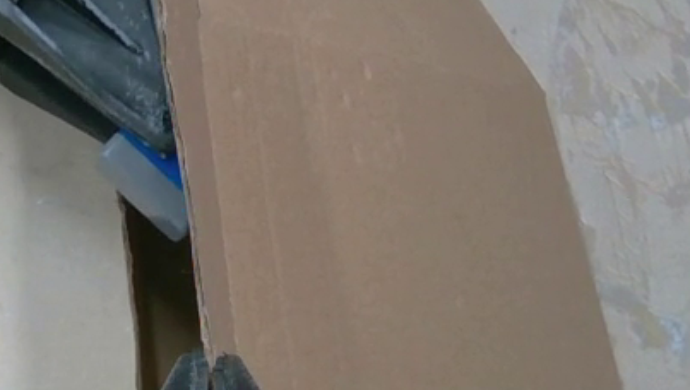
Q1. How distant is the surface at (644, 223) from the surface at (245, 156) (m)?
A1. Around 0.260 m.

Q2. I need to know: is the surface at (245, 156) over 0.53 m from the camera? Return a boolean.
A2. False

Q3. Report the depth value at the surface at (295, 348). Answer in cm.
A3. I'd say 19.8 cm.

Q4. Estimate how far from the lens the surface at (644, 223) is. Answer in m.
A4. Maybe 0.402 m.

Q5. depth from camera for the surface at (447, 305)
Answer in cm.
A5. I'd estimate 24.7 cm.

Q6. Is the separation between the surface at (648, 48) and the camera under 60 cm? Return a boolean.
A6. True

